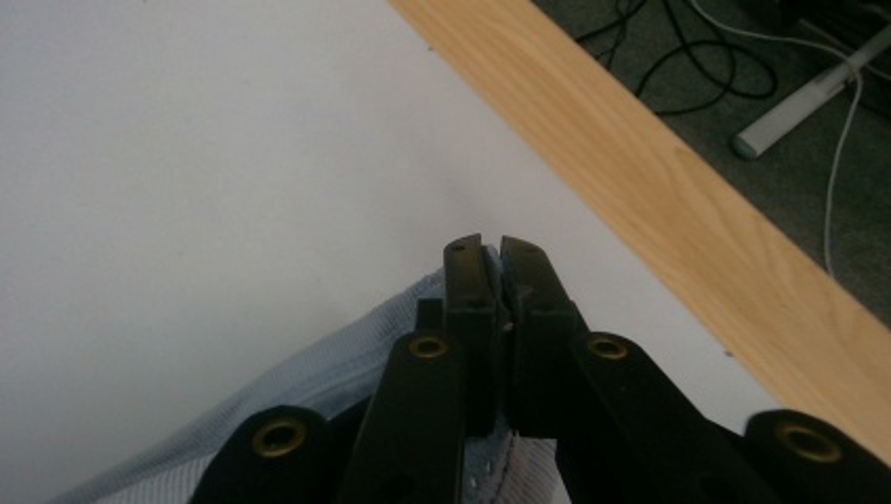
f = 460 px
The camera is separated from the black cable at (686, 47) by 1.262 m.
